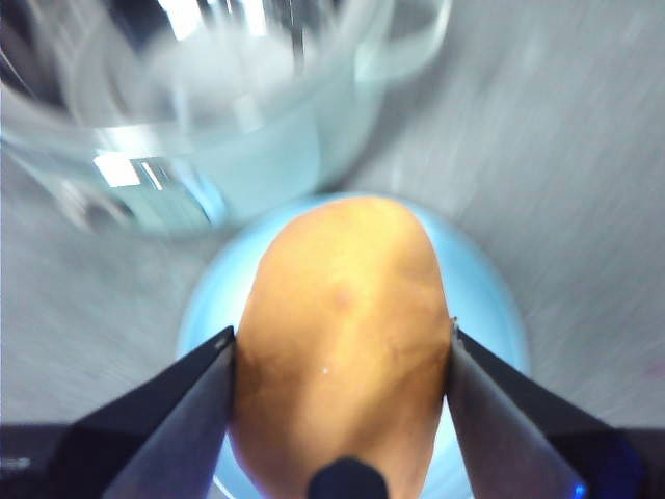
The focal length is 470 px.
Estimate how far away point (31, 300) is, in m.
0.315
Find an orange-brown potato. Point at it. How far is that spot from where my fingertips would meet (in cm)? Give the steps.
Where the fingertips would meet: pixel (340, 338), depth: about 13.4 cm
Orange-brown potato: pixel (345, 330), depth: about 10.0 cm
Ahead = object depth - fingertip depth = 10.0 - 13.4 = -3.4 cm
Right of the fingertips: about 0.1 cm
Down from the fingertips: about -0.8 cm
Distance = sqrt(ahead^2 + right^2 + down^2) = sqrt((-3.4)^2 + 0.1^2 + (-0.8)^2) = 3.5 cm
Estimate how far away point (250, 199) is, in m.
0.268
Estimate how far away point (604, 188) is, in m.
0.324
